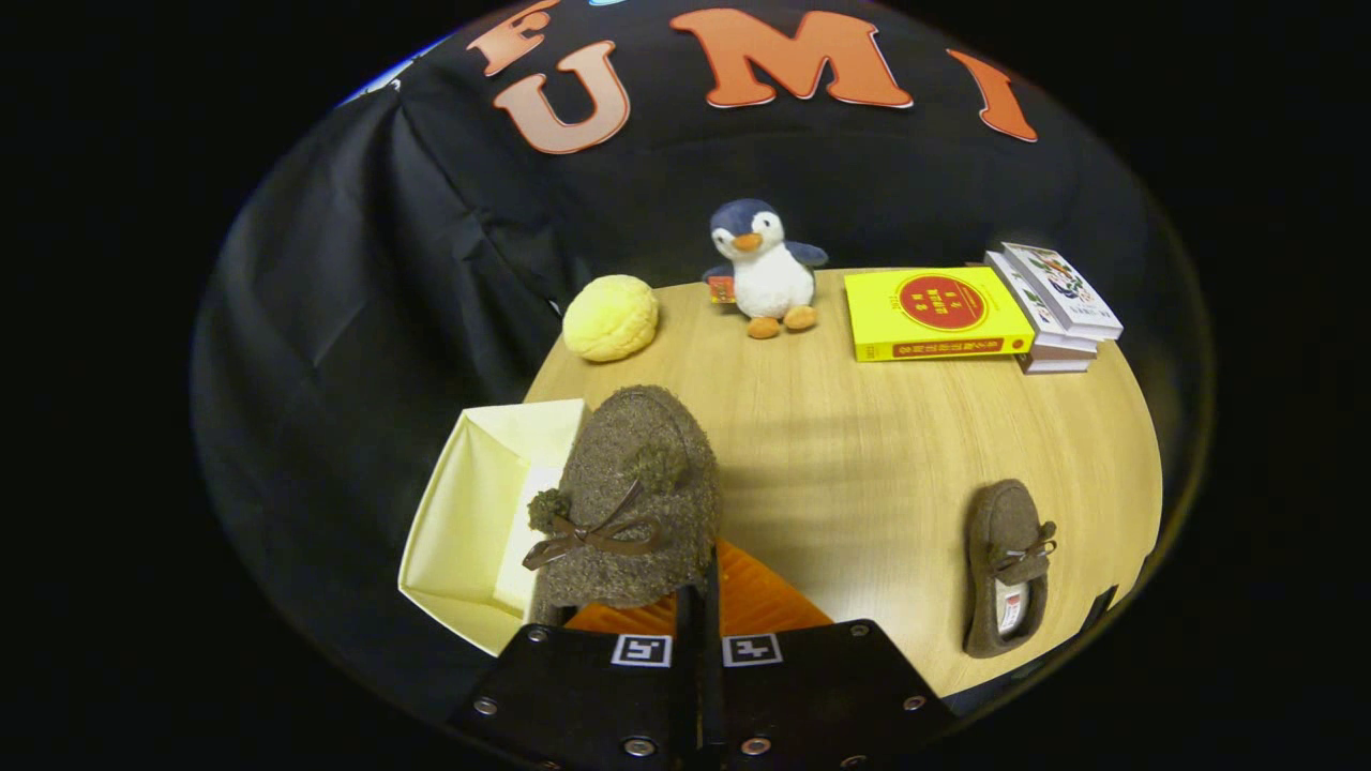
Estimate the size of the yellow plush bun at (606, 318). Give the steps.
True span ≈ 15.0 cm
Endpoints: (563, 318), (657, 318)
Apparent span = 657 - 563 = 94 px
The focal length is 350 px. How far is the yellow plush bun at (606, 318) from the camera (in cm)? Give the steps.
Depth = focal length × true span / apparent span = 350 × 15.0 / 94 = 55.9 cm
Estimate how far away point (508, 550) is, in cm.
38.1
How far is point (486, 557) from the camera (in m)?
0.347
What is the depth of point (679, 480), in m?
0.130
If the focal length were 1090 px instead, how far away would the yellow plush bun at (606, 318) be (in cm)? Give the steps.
Depth = focal length × true span / apparent span = 1090 × 15.0 / 94 = 173.9 cm
